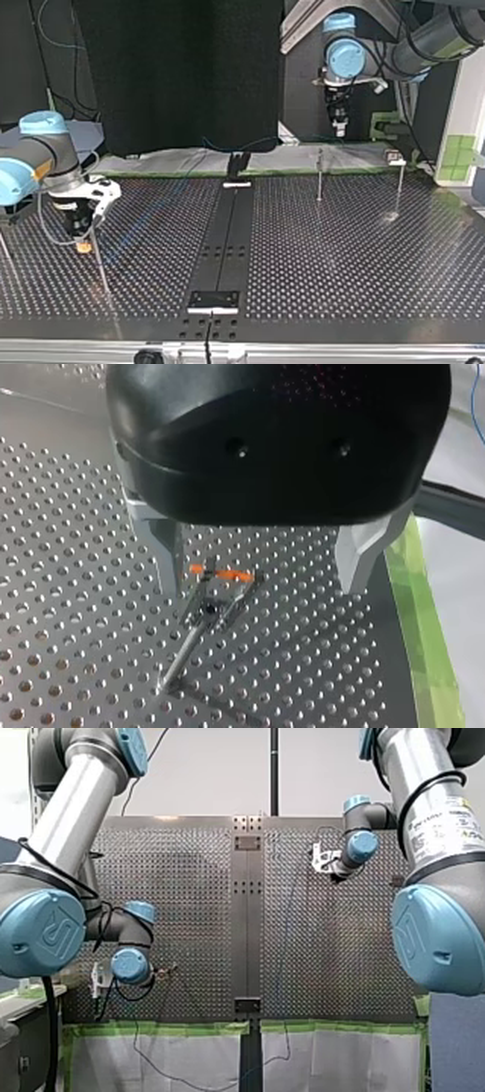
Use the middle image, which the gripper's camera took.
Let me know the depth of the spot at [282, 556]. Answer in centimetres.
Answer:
46.9 cm.
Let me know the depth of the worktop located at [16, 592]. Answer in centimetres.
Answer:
35.8 cm.
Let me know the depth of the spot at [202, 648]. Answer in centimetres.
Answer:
38.1 cm.
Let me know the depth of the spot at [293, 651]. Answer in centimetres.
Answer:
40.8 cm.
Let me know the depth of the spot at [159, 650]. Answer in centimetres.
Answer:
36.8 cm.
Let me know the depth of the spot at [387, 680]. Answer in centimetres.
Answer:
42.3 cm.
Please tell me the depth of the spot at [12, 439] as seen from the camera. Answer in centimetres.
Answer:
44.2 cm.
